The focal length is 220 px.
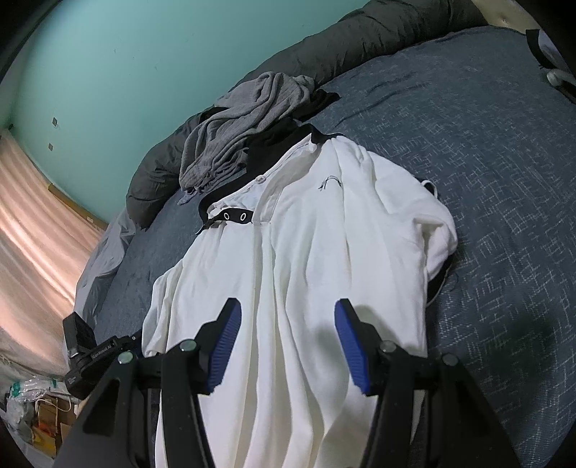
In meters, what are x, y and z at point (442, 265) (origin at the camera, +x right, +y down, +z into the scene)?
(0.096, 0.011, 0.111)

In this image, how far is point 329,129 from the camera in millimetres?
320

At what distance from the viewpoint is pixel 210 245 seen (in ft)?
1.012

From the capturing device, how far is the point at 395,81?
0.291 meters

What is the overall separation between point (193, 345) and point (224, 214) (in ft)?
0.872

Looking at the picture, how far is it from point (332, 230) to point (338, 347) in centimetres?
8.9

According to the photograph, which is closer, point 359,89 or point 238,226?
point 238,226

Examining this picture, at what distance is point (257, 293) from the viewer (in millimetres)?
184

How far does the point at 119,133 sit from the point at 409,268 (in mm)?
1426

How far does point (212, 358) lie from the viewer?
6.8cm

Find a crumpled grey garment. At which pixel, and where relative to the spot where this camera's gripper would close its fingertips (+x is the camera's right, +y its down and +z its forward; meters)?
[245, 130], offset (-0.102, -0.319, 0.347)

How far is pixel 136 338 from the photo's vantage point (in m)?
0.248

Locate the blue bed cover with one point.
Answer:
[504, 180]

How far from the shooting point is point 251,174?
14.26 inches

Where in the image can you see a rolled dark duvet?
(342, 43)

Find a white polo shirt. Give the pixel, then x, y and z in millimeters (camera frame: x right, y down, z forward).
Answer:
[324, 252], at (29, 5, 166)

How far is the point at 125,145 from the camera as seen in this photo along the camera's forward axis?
3.018 ft

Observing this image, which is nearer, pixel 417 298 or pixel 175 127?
pixel 417 298

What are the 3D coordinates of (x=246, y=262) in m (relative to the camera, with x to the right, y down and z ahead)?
(-0.041, 0.017, 0.222)

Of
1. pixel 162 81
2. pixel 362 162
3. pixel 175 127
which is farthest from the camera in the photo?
pixel 175 127

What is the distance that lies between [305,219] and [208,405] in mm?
195
